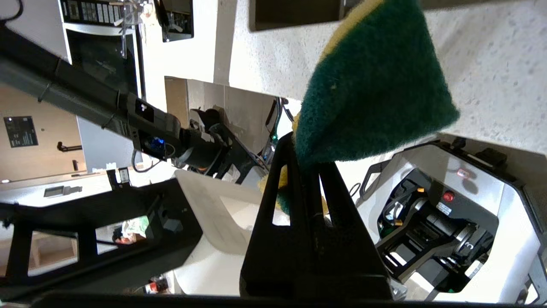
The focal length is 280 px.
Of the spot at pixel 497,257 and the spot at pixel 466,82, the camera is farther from the spot at pixel 497,257.
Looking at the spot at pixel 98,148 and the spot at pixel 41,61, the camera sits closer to the spot at pixel 41,61.
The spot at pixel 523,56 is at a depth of 18.6 cm.
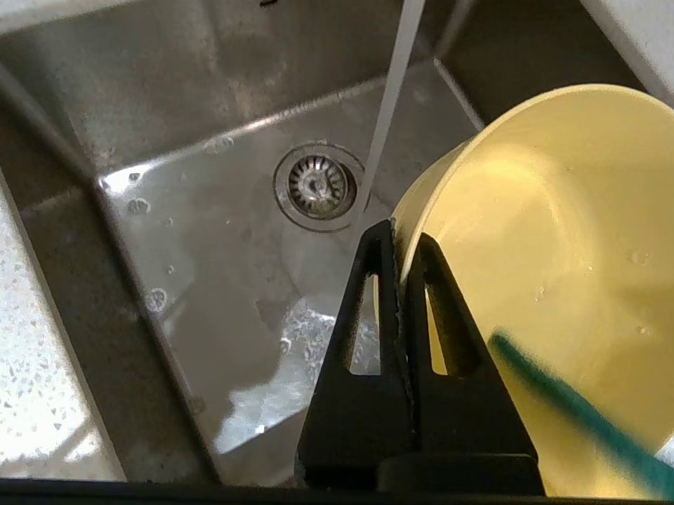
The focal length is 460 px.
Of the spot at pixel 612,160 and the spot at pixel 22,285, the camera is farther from the spot at pixel 22,285.
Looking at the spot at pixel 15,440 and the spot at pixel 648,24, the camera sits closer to the spot at pixel 15,440.
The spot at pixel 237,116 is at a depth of 55.1 cm.
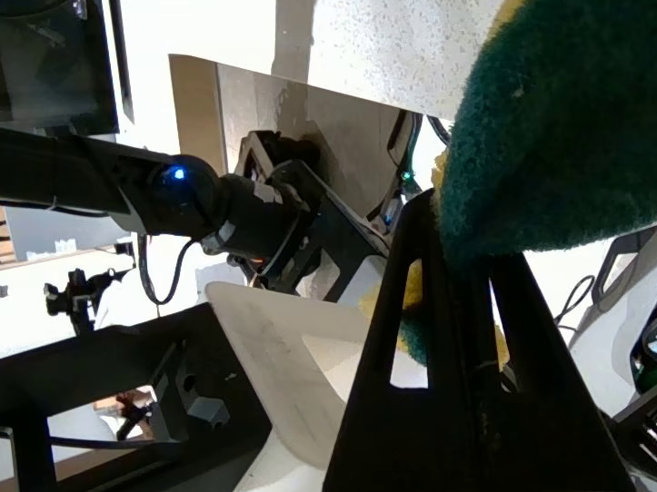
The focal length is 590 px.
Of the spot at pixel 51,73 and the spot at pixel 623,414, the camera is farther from the spot at pixel 51,73.
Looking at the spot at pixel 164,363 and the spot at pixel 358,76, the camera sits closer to the spot at pixel 164,363.
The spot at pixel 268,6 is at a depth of 63.4 cm.
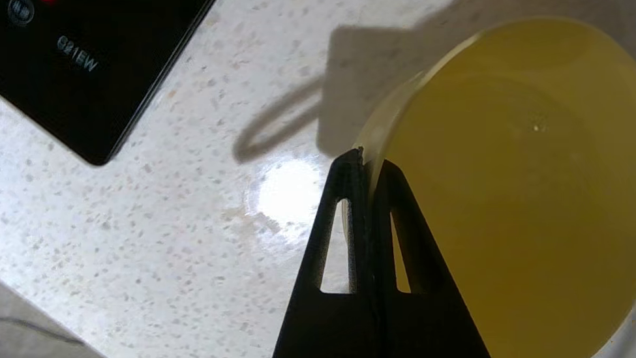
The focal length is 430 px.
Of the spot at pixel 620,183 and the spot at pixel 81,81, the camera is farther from the spot at pixel 81,81.
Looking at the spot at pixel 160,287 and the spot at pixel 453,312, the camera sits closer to the spot at pixel 453,312.
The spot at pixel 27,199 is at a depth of 23.7 cm.
